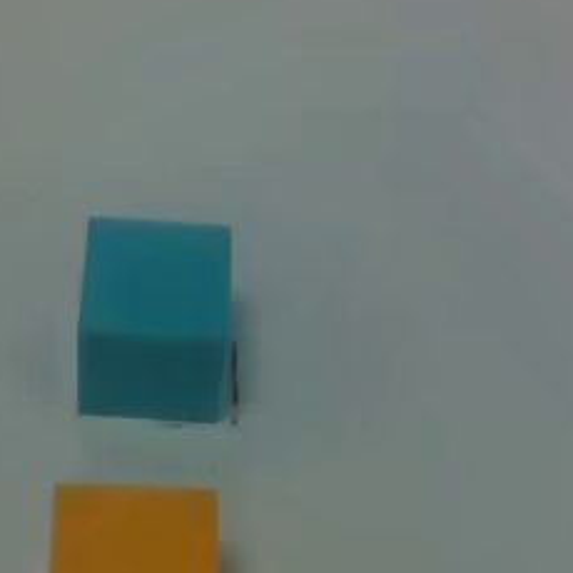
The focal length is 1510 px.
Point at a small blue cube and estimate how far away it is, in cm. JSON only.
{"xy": [155, 285], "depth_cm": 41.1}
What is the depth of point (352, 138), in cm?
50.1
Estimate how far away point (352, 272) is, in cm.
46.6
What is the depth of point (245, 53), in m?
0.522
